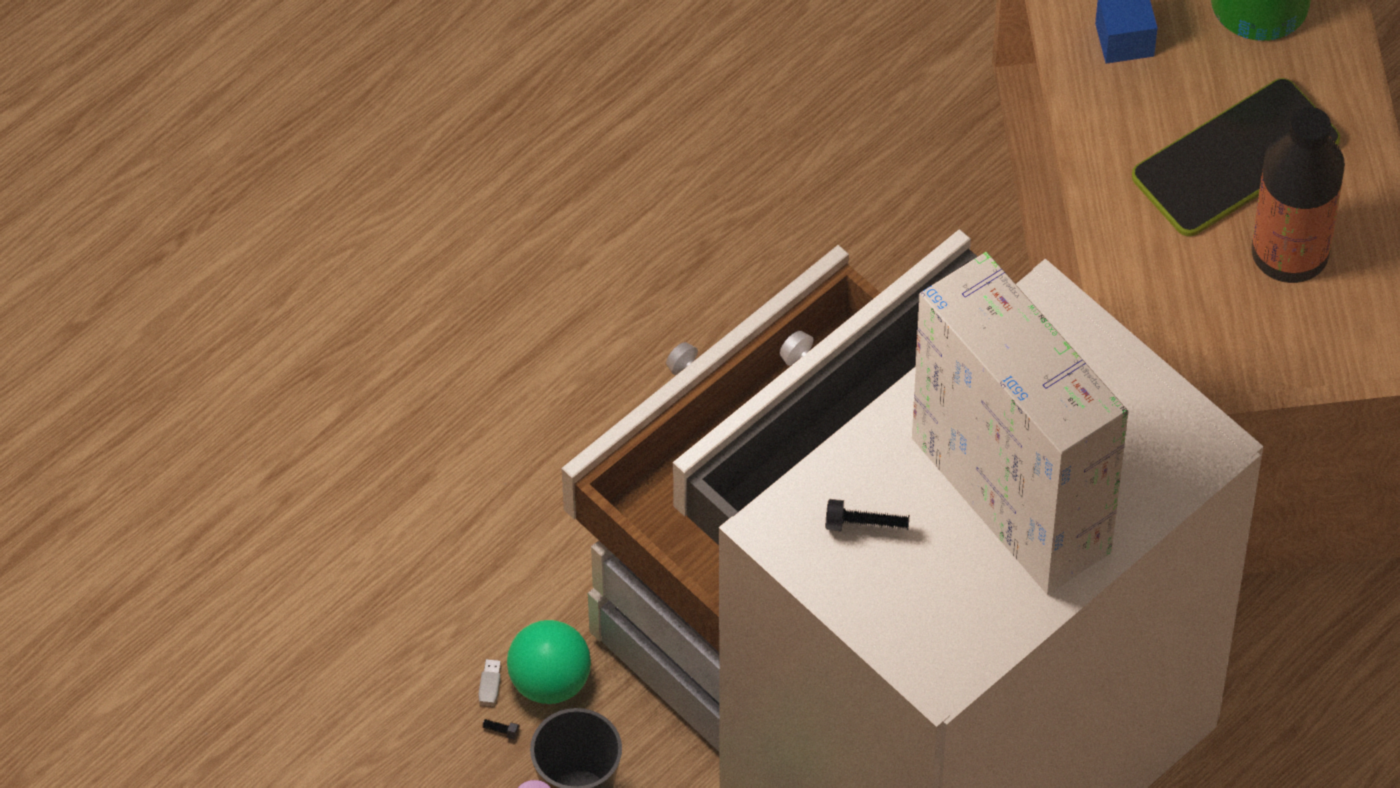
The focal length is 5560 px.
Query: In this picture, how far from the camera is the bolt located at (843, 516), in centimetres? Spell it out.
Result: four hundred one centimetres
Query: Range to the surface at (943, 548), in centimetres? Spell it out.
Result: four hundred one centimetres
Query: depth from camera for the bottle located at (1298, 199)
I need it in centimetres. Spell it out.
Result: four hundred twenty-two centimetres
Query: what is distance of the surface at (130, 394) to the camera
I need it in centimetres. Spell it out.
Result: four hundred fifty-eight centimetres
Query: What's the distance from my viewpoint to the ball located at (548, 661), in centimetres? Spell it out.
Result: four hundred thirty-eight centimetres
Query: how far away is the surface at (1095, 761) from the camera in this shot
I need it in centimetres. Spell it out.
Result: four hundred twenty-four centimetres
